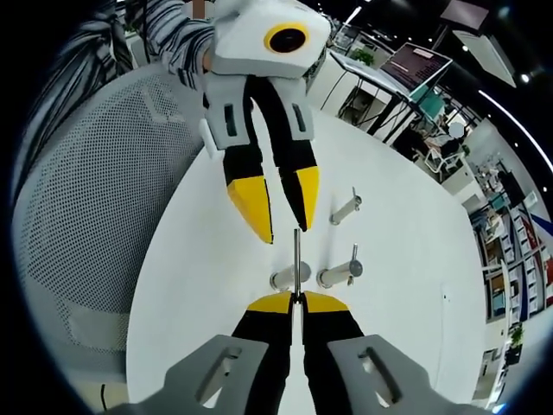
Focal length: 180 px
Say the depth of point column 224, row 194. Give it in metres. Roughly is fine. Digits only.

0.24

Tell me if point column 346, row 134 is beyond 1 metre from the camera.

Nope.

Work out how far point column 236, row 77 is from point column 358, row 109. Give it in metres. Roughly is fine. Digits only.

2.75

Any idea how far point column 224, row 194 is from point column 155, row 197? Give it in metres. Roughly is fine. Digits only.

0.10

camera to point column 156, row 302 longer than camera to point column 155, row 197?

Nope.

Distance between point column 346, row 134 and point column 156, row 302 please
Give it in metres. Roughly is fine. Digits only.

0.52

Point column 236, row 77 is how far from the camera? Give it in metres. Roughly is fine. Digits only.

0.10

